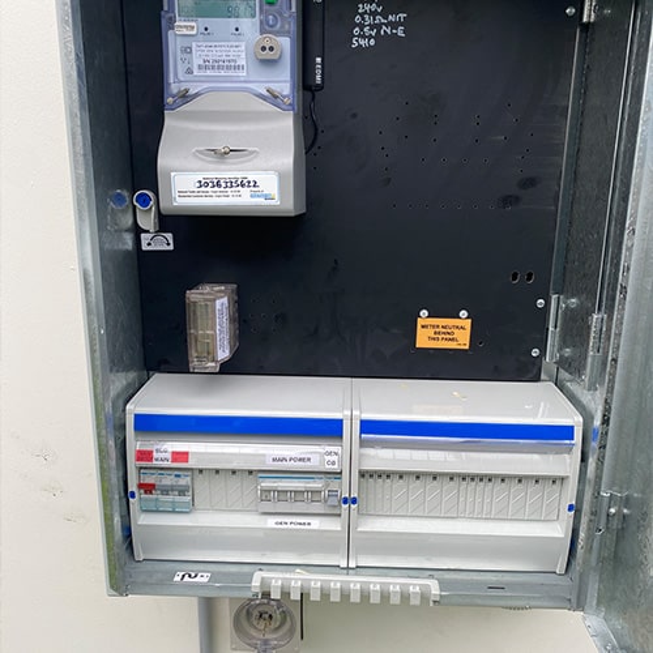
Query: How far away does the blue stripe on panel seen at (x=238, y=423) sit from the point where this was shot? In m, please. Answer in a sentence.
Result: The blue stripe on panel seen at (x=238, y=423) has a depth from the camera of 0.817 metres.
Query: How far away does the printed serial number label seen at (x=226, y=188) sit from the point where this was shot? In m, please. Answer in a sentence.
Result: The printed serial number label seen at (x=226, y=188) has a depth from the camera of 0.783 metres.
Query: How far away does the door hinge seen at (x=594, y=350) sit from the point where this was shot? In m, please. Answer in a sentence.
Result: The door hinge seen at (x=594, y=350) has a depth from the camera of 0.790 metres.
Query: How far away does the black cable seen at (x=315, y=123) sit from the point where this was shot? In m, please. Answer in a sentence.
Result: The black cable seen at (x=315, y=123) has a depth from the camera of 0.861 metres.
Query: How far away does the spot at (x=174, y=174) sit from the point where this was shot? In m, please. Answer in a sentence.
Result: The spot at (x=174, y=174) has a depth from the camera of 0.788 metres.
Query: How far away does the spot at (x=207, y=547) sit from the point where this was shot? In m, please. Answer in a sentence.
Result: The spot at (x=207, y=547) has a depth from the camera of 0.847 metres.
